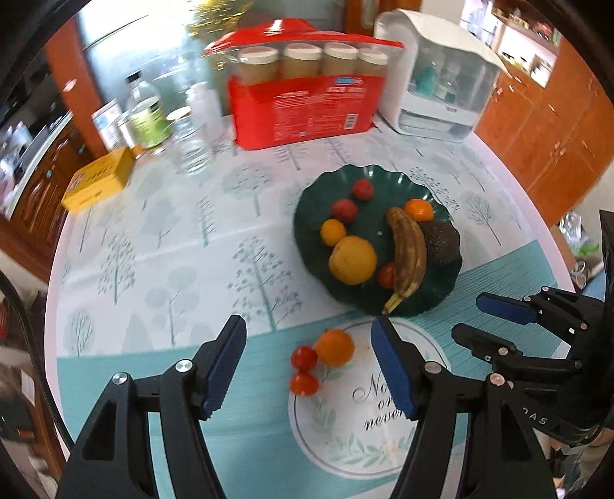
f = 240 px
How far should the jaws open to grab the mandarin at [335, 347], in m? Looks like 0.041 meters.
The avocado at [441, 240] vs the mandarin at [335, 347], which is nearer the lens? I'd say the mandarin.
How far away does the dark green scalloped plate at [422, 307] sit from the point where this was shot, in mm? It's 251 millimeters away.
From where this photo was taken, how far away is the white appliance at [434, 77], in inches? Looks like 14.0 inches.
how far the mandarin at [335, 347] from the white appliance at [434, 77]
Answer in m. They're about 0.581 meters apart.
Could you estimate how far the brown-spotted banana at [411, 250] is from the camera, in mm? The brown-spotted banana at [411, 250] sits about 232 millimeters away.
